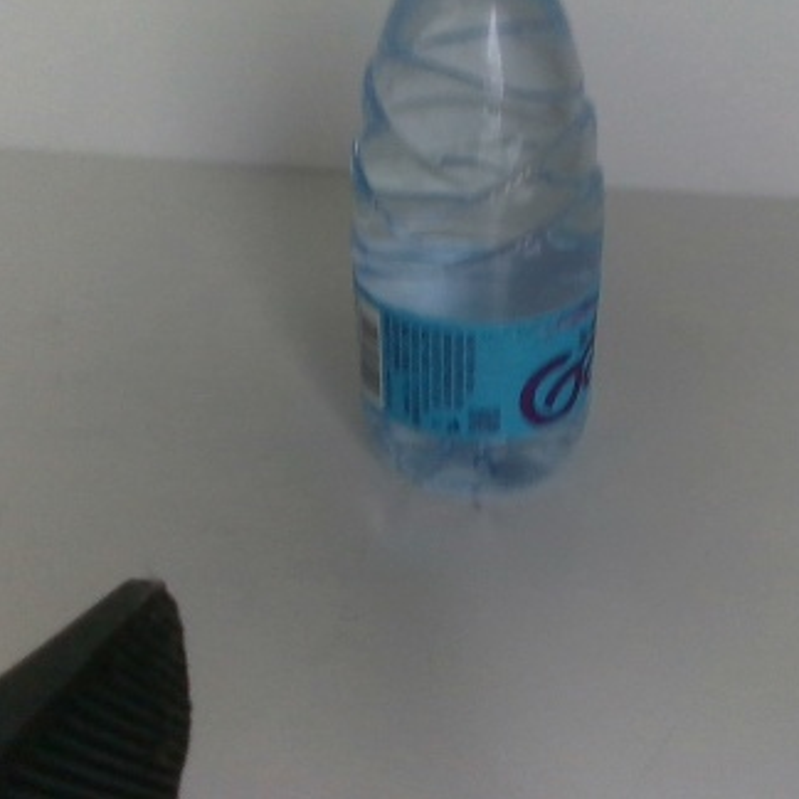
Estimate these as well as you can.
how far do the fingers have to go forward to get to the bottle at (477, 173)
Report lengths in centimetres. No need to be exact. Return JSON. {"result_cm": 16}
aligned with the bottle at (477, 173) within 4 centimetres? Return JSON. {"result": true}
